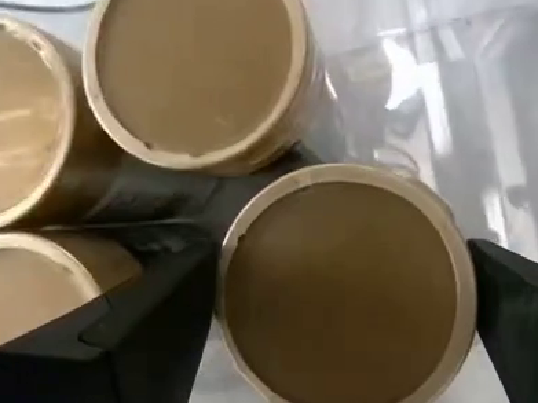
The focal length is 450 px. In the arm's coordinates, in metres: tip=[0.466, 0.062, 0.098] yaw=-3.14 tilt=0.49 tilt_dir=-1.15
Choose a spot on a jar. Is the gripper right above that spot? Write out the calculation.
Jar: at (346, 293)
Where the gripper would land: (345, 262)
Offset right in the image ≈ 0.002 m
Offset up in the image ≈ -0.006 m
Image right, in the arm's axes = (cos(yaw), sin(yaw)) = (cos(-3.14), sin(-3.14)) = (-1.000, -0.002)
Image up, in the arm's axes = (-sin(yaw), cos(yaw)) = (0.002, -1.000)
Move = offset right · image right + offset up · image up = 0.002 · (-1.000, -0.002) + (-0.006) · (0.002, -1.000) = (-0.002, 0.006) m
Target = tip + move = (0.466, 0.062) + (-0.002, 0.006) = (0.464, 0.068) m
Distance to move = √((-0.002)² + 0.006²) = 0.006 m
Lined up (within 0.02 m)? 0.006 < 0.02, so yes
